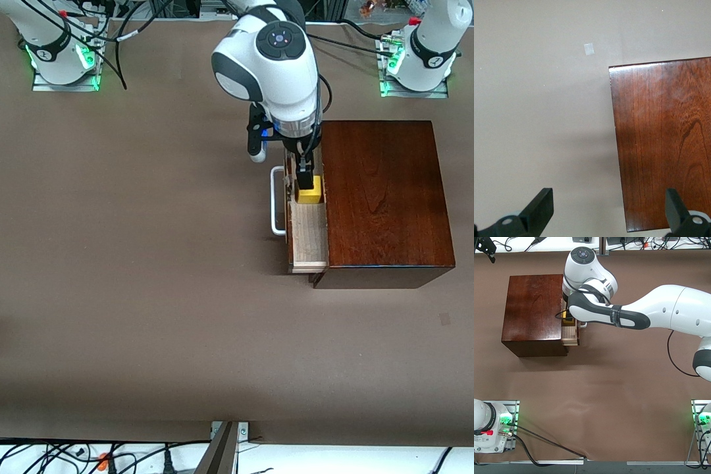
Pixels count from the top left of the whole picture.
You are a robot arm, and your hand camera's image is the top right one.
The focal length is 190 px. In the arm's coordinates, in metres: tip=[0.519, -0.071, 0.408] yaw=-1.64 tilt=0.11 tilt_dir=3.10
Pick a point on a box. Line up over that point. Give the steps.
Box: at (679, 137)
Going straight down, the gripper lands at: (615, 132)
Gap right in the image ≈ 0.122 m
Gap up in the image ≈ -0.015 m
Image right, in the arm's axes = (cos(yaw), sin(yaw)) = (cos(-1.64), sin(-1.64)) = (-0.069, -0.998)
Image up, in the arm's axes = (-sin(yaw), cos(yaw)) = (0.998, -0.069)
Move = gap right × image right + gap up × image up = 0.122 × (-0.069, -0.998) + (-0.015) × (0.998, -0.069) = (-0.023, -0.121) m
Target = tip + move = (0.519, -0.071) + (-0.023, -0.121) = (0.496, -0.192) m
Distance to move = √((-0.023)² + (-0.121)²) = 0.123 m
Lined up already (within 0.02 m)? 0.123 ≥ 0.02, so no
